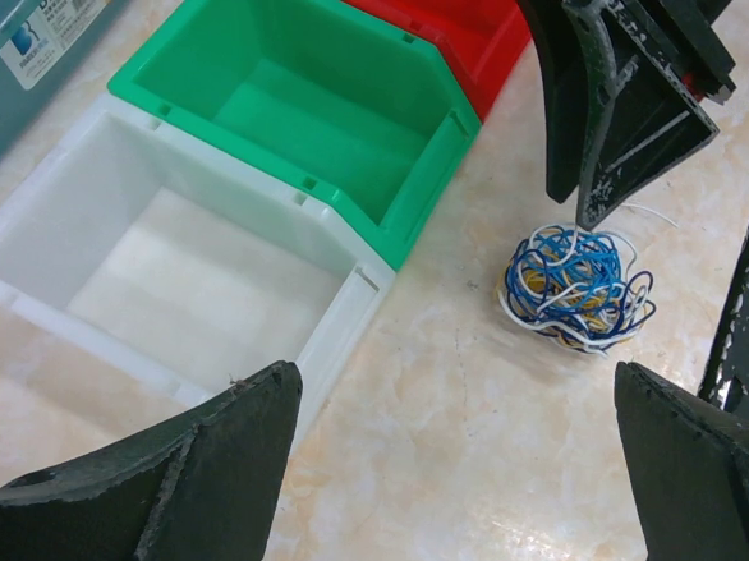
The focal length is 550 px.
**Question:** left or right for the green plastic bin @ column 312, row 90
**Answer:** Left for the green plastic bin @ column 312, row 90.

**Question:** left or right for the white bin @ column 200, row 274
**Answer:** Left for the white bin @ column 200, row 274.

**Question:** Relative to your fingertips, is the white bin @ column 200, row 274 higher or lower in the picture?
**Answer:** In the picture, the white bin @ column 200, row 274 appears higher than the fingertips.

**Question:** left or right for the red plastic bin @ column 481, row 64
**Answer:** Right for the red plastic bin @ column 481, row 64.

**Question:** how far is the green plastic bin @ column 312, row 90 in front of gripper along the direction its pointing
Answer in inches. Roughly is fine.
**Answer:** 11 in along the approach axis.

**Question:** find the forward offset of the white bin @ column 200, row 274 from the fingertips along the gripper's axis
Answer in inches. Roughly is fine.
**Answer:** Roughly 6 in.

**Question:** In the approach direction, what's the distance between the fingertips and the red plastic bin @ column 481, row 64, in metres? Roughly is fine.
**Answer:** About 0.27 m along the axis.

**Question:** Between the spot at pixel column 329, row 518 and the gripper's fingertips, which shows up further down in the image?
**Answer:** The spot at pixel column 329, row 518 is further down in the image.

